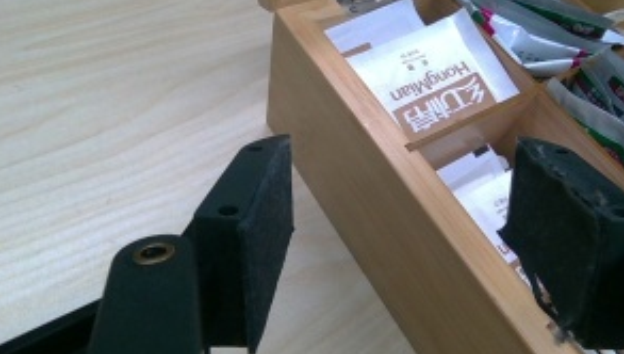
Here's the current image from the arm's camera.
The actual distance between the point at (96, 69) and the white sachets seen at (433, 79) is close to 17.7 cm.
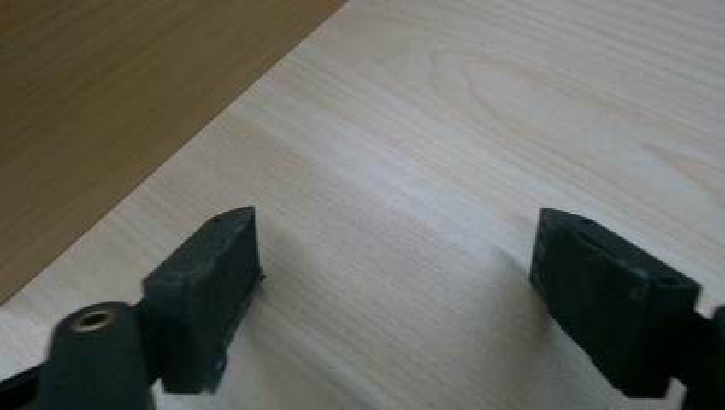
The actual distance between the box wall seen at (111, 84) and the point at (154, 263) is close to 5.0 cm.
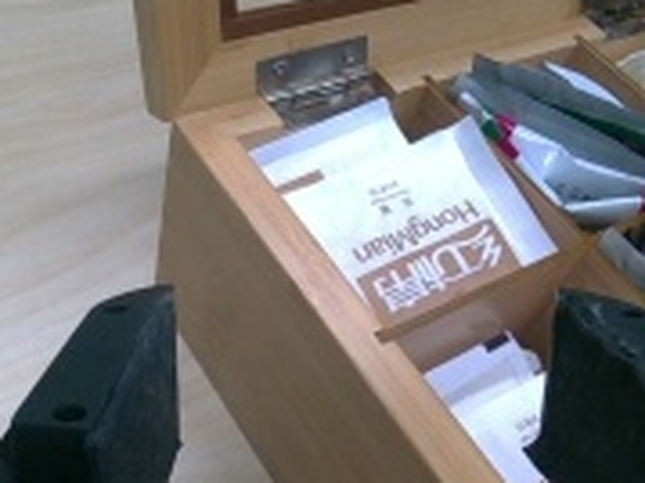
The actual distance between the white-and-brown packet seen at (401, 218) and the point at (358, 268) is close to 2.1 cm.
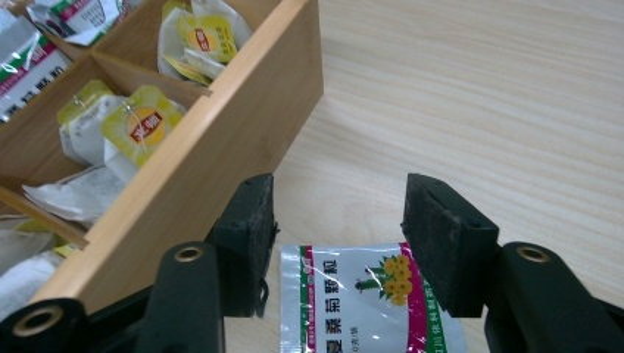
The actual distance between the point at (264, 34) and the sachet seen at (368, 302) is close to 13.3 cm.
